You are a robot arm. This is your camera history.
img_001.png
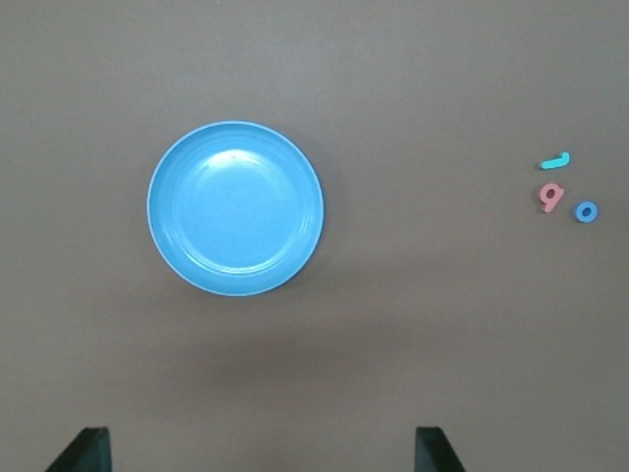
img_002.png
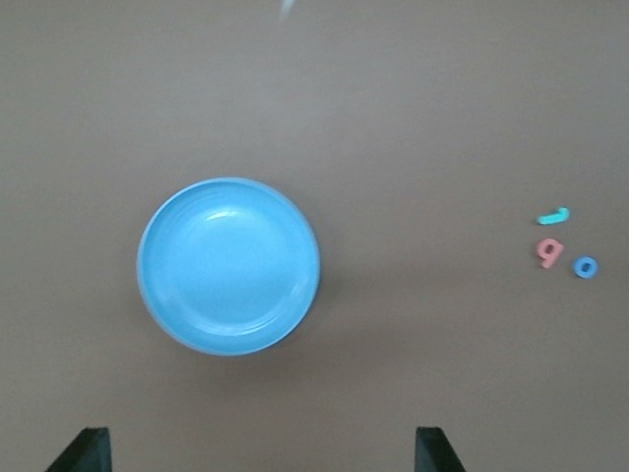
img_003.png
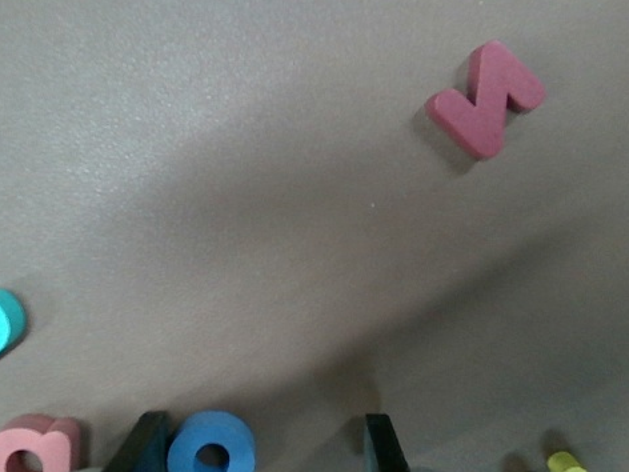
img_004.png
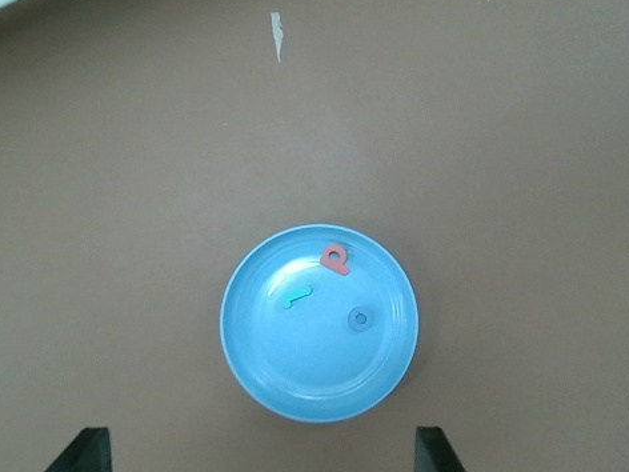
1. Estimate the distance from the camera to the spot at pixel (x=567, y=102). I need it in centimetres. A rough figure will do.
56 centimeters.
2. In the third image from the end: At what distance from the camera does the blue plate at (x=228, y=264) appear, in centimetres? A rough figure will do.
58 centimeters.
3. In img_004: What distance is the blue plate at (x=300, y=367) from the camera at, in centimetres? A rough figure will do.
52 centimeters.
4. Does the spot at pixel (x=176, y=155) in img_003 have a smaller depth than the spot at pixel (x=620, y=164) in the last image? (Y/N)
Y.
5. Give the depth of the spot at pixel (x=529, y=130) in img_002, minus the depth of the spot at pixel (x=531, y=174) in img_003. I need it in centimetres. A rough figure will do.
44 centimeters.
